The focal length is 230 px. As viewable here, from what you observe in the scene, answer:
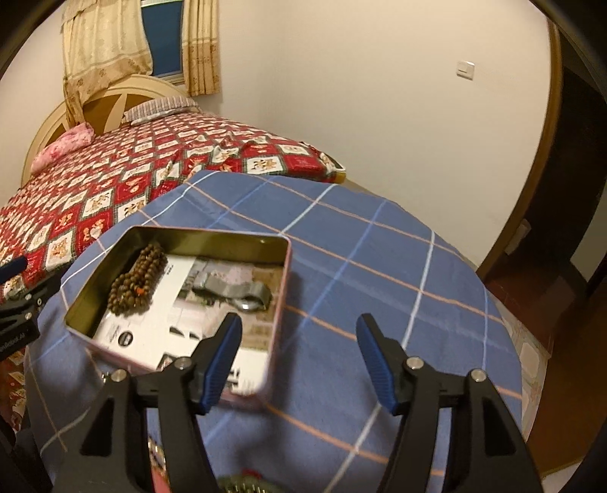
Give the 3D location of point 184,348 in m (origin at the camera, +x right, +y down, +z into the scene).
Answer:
(-0.099, 0.080, 0.178)

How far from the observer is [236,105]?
2029 mm

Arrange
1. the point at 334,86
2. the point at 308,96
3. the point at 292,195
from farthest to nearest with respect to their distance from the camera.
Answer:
the point at 308,96
the point at 334,86
the point at 292,195

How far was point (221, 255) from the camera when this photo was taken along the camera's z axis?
0.25 metres

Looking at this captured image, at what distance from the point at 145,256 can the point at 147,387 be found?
8.55 inches

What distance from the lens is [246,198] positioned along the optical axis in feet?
1.15

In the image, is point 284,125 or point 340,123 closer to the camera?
point 340,123

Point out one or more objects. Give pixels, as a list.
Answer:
- open pink tin (281, 266)
- brown wooden bead string (135, 279)

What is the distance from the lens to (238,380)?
0.16m

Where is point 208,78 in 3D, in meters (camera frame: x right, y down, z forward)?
(-0.826, -1.693, 1.581)

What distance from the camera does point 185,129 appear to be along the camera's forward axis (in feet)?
2.85

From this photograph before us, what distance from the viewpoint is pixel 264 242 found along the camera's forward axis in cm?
22.9

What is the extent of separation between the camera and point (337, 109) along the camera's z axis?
4.512 ft

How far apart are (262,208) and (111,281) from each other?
0.23 m

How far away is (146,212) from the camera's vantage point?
0.32 meters

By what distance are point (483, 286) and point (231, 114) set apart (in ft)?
8.56

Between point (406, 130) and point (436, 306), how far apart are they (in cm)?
123.9

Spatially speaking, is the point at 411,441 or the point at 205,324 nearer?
the point at 411,441
